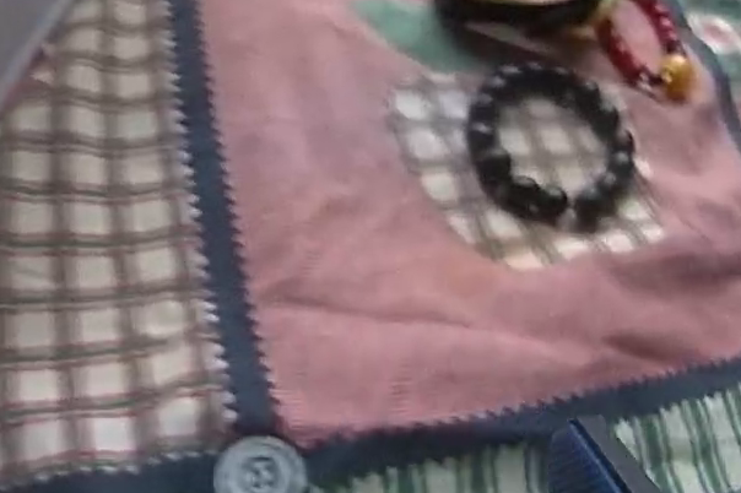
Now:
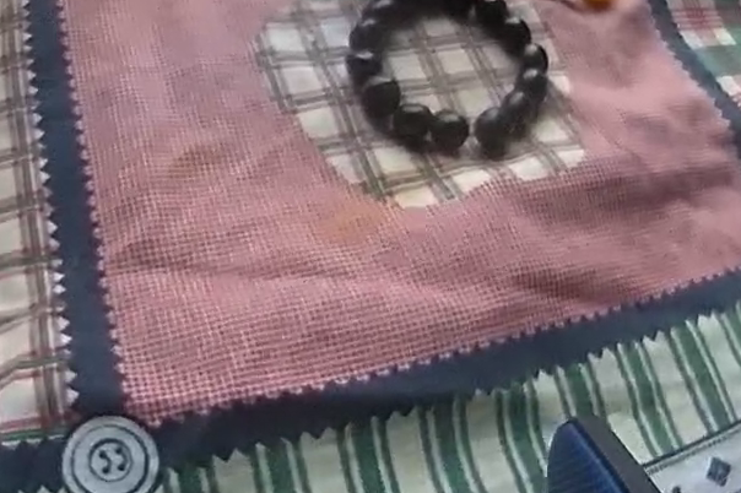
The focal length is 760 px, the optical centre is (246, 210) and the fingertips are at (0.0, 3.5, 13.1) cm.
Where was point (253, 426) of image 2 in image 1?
[388, 451]
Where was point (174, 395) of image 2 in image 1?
[324, 420]
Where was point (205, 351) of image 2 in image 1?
[350, 383]
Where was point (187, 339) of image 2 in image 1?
[333, 371]
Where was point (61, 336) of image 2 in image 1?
[218, 361]
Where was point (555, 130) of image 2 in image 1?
[638, 209]
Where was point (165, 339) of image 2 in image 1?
[313, 369]
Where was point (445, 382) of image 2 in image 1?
[548, 423]
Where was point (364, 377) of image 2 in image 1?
[483, 414]
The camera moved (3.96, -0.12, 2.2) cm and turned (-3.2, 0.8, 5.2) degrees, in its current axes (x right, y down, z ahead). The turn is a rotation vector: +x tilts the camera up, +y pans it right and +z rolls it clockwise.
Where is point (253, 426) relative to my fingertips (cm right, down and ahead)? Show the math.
In image 1: (388, 451)
Lens distortion: small
Corrected for the turn = (388, 451) rotated by (3.2, -0.8, -5.2) degrees = (394, 392)
Disparity in x = 394 - 253 = 141 px
Pixels from centre = 394 - 246 = 148 px
Depth = (focal length × move right - pixels from centre × move ahead) / disparity = (760 × 3.96 - 148 × 2.2) / 141 = (3009.6 - 325.6) / 141 = 2684 / 141 = 19.0 cm
Right of the camera = (x - centre x) × depth / focal length = (253 - 246) × 19.0 / 760 = 0.2 cm
Down from the camera = (y - centre y) × depth / focal length = (426 - 210) × 19.0 / 760 = 5.4 cm
From the fingertips = (right, down, depth) - fingertips = (0.2, 5.4, 19.0) - (0.0, 3.5, 13.1) = (0.2, 1.9, 5.9) cm
Between the fingers? no
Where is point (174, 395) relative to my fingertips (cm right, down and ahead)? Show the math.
In image 1: (324, 420)
Lens distortion: small
Corrected for the turn = (324, 420) rotated by (3.2, -0.8, -5.2) degrees = (329, 367)
Disparity in x = 329 - 174 = 155 px
Pixels from centre = 329 - 246 = 83 px
Depth = (focal length × move right - pixels from centre × move ahead) / disparity = (760 × 3.96 - 83 × 2.2) / 155 = (3009.6 - 182.6) / 155 = 2827 / 155 = 18.2 cm
Right of the camera ≈ -1.8 cm
Down from the camera ≈ 4.6 cm
From the fingertips = (right, down, depth) - fingertips = (-1.8, 4.6, 18.2) - (0.0, 3.5, 13.1) = (-1.8, 1.1, 5.1) cm
Between the fingers? no
